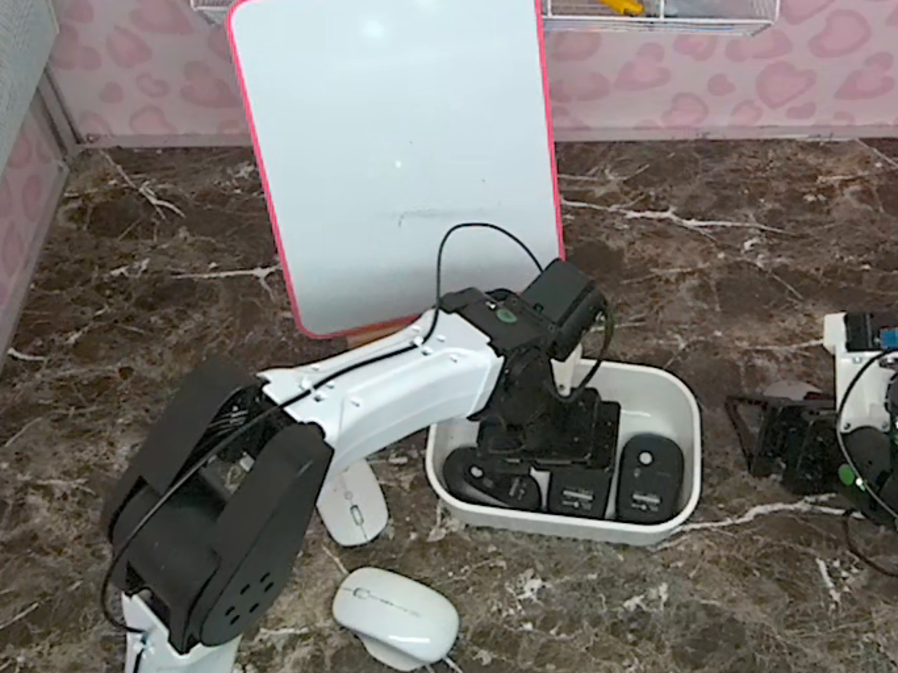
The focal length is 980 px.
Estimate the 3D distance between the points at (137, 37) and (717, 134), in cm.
72.2
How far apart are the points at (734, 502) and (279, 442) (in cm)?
55.6
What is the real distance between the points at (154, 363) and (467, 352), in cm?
51.3
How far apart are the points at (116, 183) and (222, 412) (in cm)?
75.5
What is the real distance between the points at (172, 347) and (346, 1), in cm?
43.7
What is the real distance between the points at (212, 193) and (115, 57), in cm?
20.0
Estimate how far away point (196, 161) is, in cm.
121.9
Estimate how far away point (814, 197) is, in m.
1.172
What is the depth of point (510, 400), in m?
0.702
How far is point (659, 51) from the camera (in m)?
1.188
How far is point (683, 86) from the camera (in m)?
1.214
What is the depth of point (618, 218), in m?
1.150
